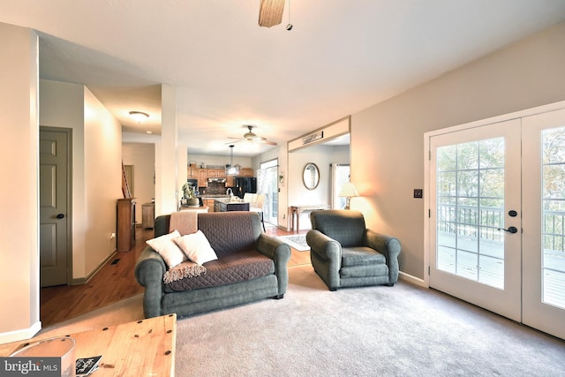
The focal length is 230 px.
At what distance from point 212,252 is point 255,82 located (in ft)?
7.11

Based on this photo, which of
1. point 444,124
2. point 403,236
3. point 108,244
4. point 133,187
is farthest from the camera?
point 133,187

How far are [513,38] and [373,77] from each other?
121cm

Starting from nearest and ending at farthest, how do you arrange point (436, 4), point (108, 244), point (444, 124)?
point (436, 4) < point (444, 124) < point (108, 244)

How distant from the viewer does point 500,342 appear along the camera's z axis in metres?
1.90

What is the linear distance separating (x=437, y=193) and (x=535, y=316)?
139cm

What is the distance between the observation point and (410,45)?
2.17 metres

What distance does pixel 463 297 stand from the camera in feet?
8.47

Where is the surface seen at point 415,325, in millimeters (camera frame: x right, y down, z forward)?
(1231, 1267, 2131)

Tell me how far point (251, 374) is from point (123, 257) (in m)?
3.87

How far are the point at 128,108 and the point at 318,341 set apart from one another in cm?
443

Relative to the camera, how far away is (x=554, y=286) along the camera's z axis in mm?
1946

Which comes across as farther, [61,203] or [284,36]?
[61,203]

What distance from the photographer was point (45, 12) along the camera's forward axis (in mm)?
1772

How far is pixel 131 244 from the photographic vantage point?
15.9ft

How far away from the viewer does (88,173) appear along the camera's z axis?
10.5 ft

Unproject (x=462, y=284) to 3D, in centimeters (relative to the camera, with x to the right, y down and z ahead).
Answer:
(202, 108, 259)

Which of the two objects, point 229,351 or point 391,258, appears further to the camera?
point 391,258

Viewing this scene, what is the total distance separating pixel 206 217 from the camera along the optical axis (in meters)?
2.99

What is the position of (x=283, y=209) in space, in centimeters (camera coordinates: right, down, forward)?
(4, 65, 702)

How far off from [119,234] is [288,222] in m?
3.99

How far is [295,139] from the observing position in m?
6.24
